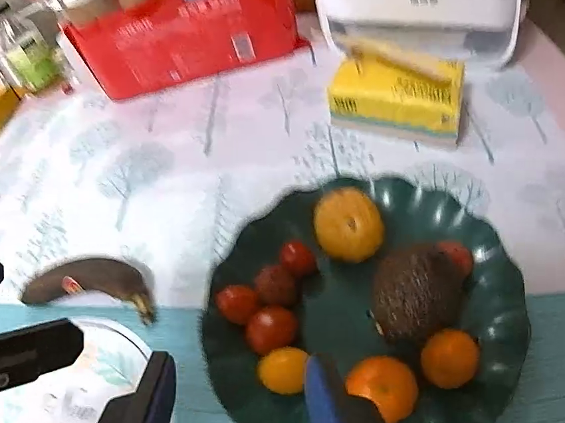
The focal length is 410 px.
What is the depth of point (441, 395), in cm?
23.4
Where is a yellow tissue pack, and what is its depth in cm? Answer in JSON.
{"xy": [376, 94], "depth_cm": 34.7}
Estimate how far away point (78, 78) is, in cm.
60.4
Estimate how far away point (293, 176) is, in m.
0.38
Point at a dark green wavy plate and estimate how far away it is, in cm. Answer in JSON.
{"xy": [450, 421], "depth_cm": 21.7}
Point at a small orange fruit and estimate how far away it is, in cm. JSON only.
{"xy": [346, 220], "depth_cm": 28.1}
